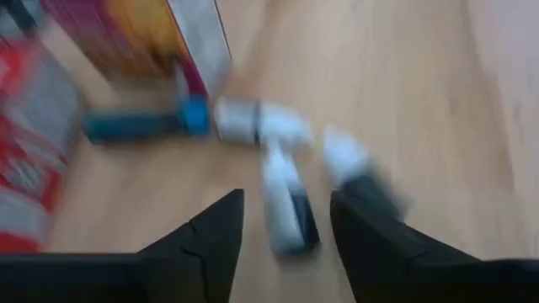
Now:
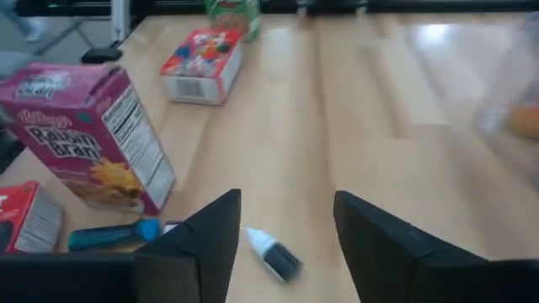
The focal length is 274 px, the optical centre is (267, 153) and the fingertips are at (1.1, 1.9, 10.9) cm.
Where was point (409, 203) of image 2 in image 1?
out of view
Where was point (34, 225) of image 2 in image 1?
[40, 105]
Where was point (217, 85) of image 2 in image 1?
out of view
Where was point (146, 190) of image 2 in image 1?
[190, 55]
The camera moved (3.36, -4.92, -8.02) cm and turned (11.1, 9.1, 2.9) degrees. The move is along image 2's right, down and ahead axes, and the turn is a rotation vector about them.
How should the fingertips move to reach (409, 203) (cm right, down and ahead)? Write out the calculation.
In image 1: out of view, so can't triangulate
Depth by eye ≈ 23.5 cm
Right of the camera ≈ 12.3 cm
Down from the camera ≈ 4.4 cm
Offset = (right, down, depth) - fingertips = (12.3, 4.4, 23.5) - (1.1, 1.9, 10.9) = (11.2, 2.5, 12.6) cm
Would the fingertips close on that exact spot? no
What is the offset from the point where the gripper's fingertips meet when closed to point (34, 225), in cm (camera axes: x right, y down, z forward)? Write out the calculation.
In image 1: (40, 105)
Lens distortion: small
With the camera's turn undone = (40, 105) rotated by (-11.1, -9.1, -2.9) degrees = (-43, 170)
Shift in x = -43 - 34 = -77 px
Pixels from centre = -43 - 267 = -310 px
Depth = (focal length * move right - pixels from centre * move ahead) / shift = (274 * 3.36 - (-310) * (-8.02)) / (-77) = (920.64 - 2486.2) / (-77) = -1565.56 / (-77) = 20.3 cm
Right of the camera ≈ -17.5 cm
Down from the camera ≈ 5.5 cm
Offset = (right, down, depth) - fingertips = (-17.5, 5.5, 20.3) - (1.1, 1.9, 10.9) = (-18.6, 3.6, 9.4) cm
Would the fingertips close on that exact spot? no
